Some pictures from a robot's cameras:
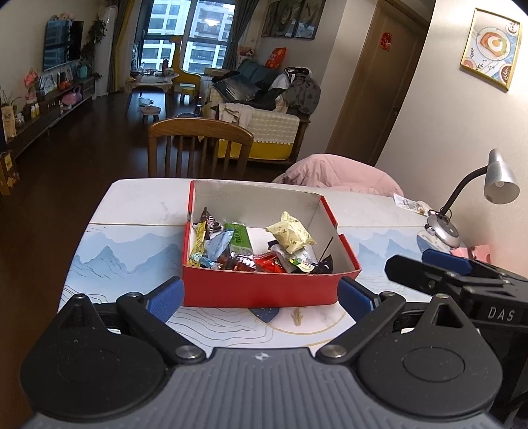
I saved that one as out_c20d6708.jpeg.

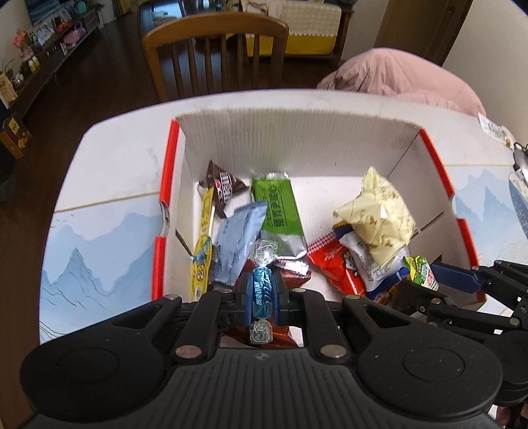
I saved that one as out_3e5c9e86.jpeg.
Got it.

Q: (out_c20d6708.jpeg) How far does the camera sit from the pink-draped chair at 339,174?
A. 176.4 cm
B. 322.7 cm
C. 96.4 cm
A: C. 96.4 cm
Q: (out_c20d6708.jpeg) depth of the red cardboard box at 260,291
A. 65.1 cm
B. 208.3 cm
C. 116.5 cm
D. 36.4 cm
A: D. 36.4 cm
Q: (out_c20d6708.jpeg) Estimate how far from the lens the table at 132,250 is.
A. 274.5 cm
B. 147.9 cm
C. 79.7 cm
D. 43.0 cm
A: D. 43.0 cm
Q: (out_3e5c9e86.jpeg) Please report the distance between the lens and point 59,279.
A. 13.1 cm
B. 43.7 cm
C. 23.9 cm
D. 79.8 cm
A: C. 23.9 cm
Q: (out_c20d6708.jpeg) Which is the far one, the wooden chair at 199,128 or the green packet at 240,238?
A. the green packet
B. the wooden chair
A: B. the wooden chair
